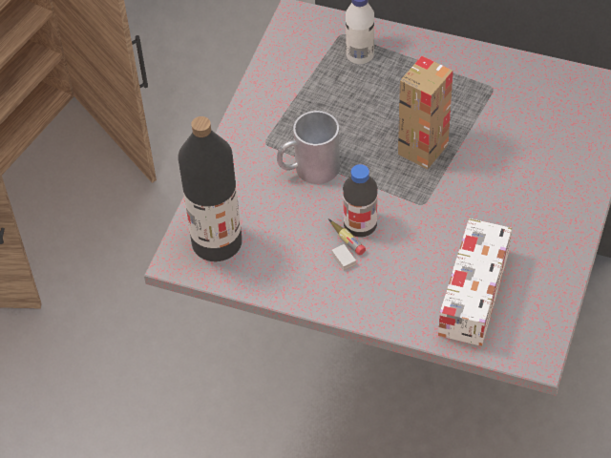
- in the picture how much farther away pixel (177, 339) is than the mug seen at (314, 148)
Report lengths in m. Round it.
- Approx. 0.9 m
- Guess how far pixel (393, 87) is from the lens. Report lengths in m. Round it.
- Approx. 2.8 m
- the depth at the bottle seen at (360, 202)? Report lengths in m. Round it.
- Approx. 2.5 m
